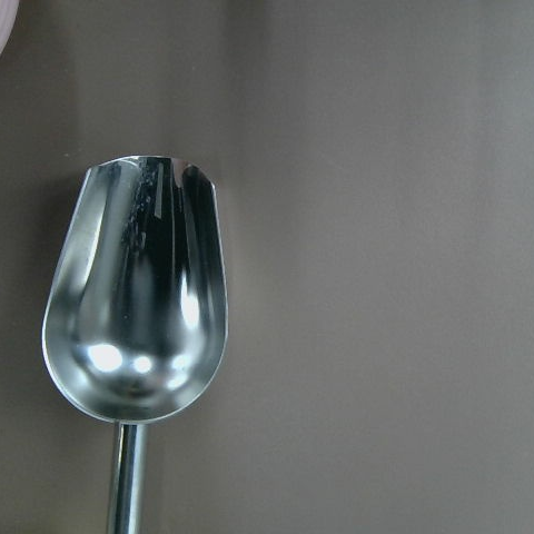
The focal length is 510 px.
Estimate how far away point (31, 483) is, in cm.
33.1
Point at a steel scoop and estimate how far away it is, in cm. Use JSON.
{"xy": [135, 323], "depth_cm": 28.6}
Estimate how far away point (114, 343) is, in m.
0.284
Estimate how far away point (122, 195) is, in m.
0.287
